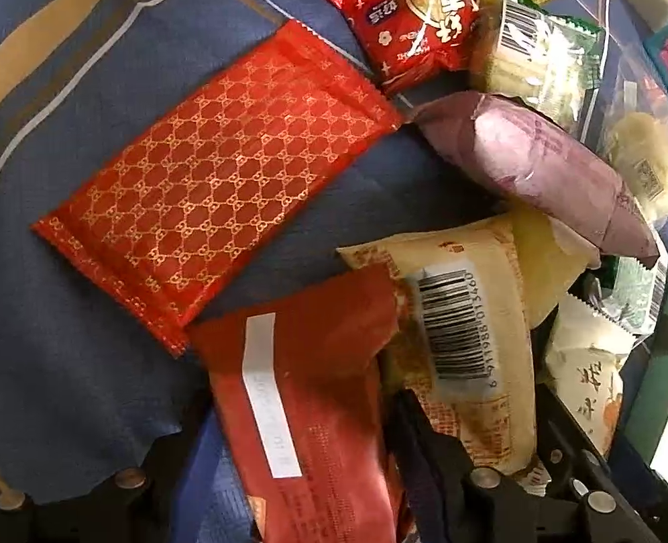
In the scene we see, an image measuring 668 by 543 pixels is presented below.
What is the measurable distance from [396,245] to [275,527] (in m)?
0.090

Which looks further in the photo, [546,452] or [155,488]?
[546,452]

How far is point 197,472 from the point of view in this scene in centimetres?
8.0

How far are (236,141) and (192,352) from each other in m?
0.068

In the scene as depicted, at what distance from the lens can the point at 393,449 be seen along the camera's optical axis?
0.101 m

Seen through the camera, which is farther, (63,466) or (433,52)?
(433,52)

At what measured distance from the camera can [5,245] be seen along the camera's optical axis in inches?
3.96

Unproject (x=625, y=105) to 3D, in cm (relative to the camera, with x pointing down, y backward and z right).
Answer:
(-8.1, -14.9, 14.1)

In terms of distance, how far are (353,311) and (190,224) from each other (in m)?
0.056

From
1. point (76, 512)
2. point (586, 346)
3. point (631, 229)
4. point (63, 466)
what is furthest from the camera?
point (586, 346)

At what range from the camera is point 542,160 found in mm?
110

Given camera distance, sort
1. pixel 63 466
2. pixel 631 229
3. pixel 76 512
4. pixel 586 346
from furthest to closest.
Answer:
pixel 586 346
pixel 631 229
pixel 63 466
pixel 76 512

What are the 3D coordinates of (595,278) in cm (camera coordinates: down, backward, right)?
(0.1, -15.2, 11.3)

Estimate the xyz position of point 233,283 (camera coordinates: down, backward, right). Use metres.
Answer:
(0.004, -0.123, -0.031)

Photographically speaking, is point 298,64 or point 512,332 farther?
point 298,64

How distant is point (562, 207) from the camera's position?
4.70 inches

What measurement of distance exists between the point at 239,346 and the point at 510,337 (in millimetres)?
74

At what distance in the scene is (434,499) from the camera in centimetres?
7.2

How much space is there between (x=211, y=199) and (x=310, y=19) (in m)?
0.093

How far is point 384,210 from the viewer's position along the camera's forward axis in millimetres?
144

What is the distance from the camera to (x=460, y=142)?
0.369 feet

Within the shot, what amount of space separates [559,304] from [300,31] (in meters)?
0.149

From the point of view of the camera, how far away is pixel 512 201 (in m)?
0.130
